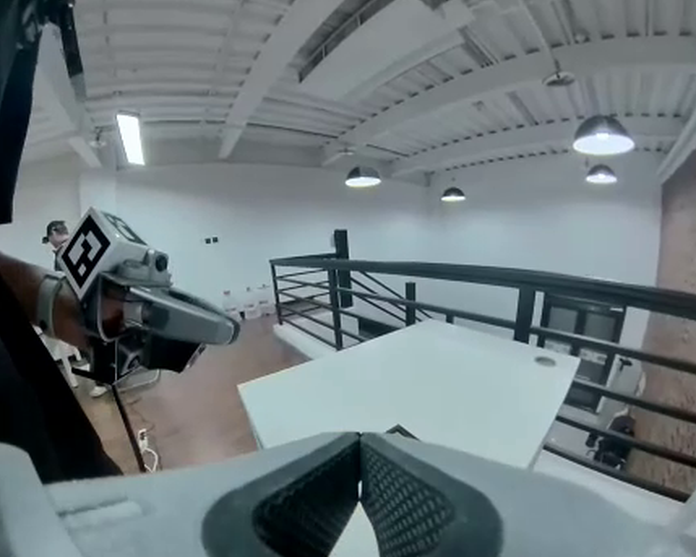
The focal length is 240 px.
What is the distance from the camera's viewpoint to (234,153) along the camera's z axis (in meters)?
3.611

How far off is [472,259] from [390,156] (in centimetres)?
304.3

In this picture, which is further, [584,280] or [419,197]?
[419,197]

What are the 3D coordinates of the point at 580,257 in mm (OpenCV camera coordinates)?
(4470, -542, 3626)

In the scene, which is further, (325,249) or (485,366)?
(325,249)

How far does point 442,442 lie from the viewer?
0.352 metres

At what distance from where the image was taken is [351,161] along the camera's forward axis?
4.823 meters

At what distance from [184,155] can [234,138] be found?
94.0 centimetres

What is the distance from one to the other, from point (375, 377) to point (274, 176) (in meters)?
4.194

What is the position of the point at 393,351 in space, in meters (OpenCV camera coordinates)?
(0.145, 0.232, 0.745)

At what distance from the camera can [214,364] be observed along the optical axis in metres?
2.363

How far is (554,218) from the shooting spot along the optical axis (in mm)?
3953

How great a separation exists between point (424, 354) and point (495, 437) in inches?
14.47

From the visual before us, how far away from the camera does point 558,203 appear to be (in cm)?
384.2

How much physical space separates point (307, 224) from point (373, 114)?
6.990 ft

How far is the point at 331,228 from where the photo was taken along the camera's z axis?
15.414 ft

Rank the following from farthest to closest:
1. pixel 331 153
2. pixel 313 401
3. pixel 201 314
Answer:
pixel 331 153
pixel 313 401
pixel 201 314

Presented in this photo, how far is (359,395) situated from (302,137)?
4.312 meters

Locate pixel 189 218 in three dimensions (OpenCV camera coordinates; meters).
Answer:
(-2.379, -0.941, 3.342)

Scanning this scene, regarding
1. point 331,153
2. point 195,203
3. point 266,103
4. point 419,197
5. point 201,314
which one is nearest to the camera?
point 201,314

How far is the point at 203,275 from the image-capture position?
11.490 ft

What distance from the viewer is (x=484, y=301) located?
473.8 centimetres

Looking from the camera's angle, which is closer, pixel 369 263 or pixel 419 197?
pixel 369 263
